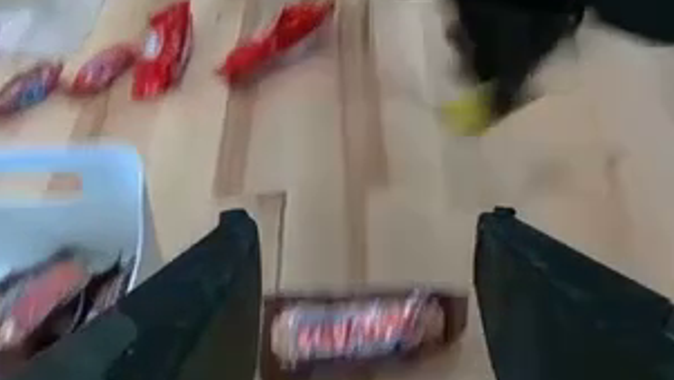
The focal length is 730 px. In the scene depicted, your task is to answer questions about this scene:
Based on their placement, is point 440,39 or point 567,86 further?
point 440,39

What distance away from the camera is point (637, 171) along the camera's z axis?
394mm

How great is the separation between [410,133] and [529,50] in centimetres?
13.2

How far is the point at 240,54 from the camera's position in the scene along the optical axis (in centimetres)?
47.8

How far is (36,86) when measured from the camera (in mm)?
479

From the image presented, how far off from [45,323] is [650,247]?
281 millimetres

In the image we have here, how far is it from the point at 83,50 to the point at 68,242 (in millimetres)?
212

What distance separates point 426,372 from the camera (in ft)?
1.073

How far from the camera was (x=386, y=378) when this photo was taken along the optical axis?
32.6cm

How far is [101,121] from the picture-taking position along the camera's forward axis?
46.2 cm

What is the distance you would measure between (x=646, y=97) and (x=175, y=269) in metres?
0.406

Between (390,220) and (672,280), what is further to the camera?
(390,220)

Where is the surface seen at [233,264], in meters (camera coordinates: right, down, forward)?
(-0.012, 0.009, 0.087)

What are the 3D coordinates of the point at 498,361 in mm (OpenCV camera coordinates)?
(21, 22, 100)

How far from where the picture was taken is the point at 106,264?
35.8 cm

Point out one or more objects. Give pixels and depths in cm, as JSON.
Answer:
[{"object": "dark brown bar", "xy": [354, 329], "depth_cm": 31.4}]

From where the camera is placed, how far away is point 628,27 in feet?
0.783

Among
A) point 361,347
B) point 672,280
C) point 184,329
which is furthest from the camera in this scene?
point 672,280
